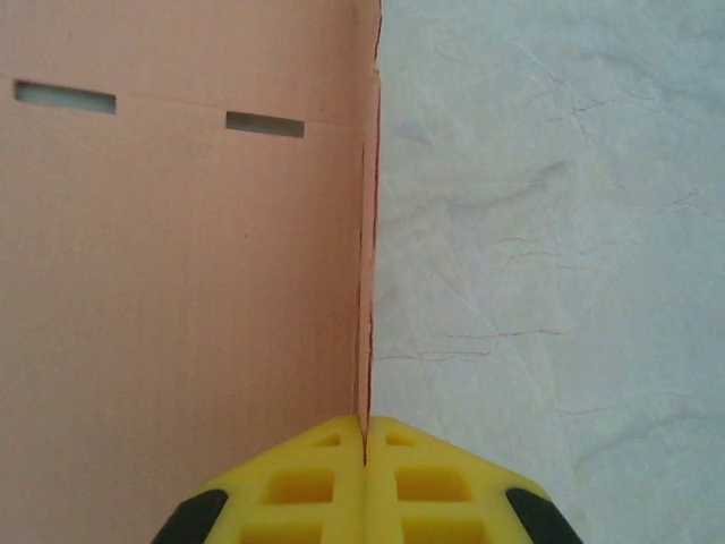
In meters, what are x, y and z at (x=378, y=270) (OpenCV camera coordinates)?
(0.007, -0.001, 0.144)

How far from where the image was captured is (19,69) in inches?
3.95

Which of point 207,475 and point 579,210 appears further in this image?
point 579,210

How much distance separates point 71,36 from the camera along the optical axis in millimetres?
105

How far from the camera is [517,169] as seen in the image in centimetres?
17.1

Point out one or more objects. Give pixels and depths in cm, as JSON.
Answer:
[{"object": "sheet", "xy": [170, 283], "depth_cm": 11.5}]

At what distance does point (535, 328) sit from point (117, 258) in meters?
0.148

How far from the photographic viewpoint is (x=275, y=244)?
127 millimetres

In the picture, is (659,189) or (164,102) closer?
(164,102)

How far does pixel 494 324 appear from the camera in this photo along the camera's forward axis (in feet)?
0.546

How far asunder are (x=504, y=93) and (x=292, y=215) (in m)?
0.099

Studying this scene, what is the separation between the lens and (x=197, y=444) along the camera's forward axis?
0.118 metres

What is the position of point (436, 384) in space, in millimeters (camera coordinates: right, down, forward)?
(28, 39, 155)

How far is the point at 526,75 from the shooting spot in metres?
0.173

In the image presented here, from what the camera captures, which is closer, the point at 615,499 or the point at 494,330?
the point at 494,330

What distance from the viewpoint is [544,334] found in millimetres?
179

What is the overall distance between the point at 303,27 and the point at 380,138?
0.128ft

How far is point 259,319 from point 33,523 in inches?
2.74
